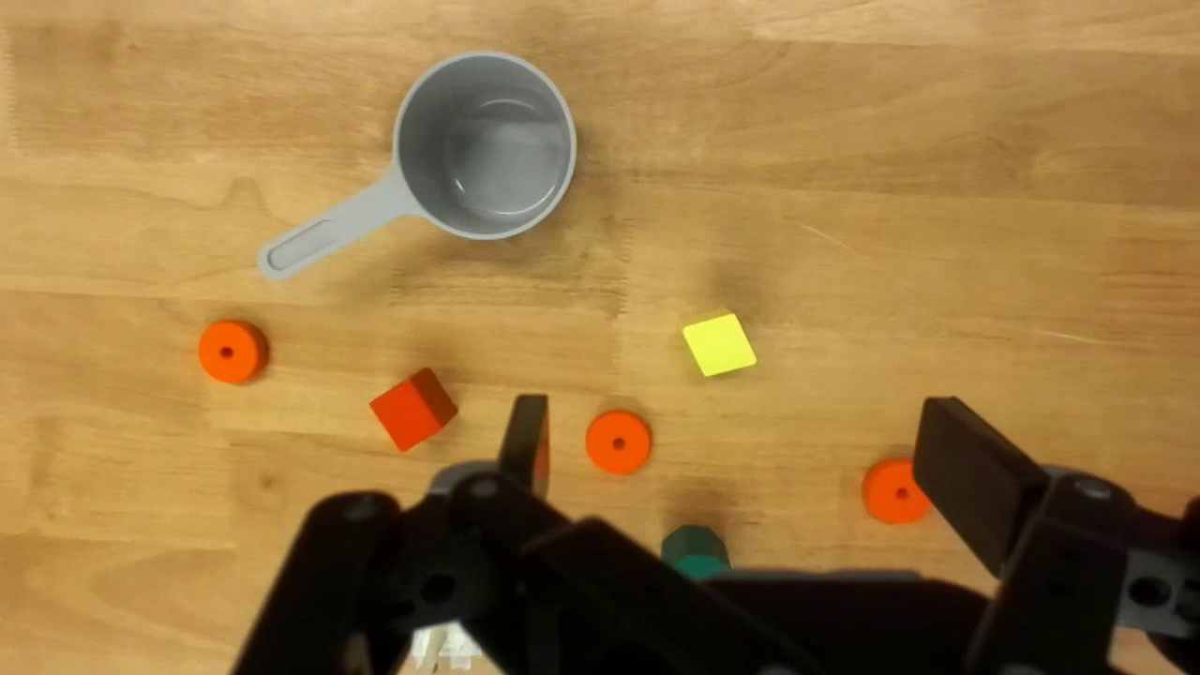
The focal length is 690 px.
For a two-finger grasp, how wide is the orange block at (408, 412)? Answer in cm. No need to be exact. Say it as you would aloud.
four centimetres
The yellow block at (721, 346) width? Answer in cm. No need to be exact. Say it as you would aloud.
three centimetres
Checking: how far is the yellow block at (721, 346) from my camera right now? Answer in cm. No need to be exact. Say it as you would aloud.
thirty-five centimetres
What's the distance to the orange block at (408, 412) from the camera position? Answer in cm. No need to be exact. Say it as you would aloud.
thirty-seven centimetres
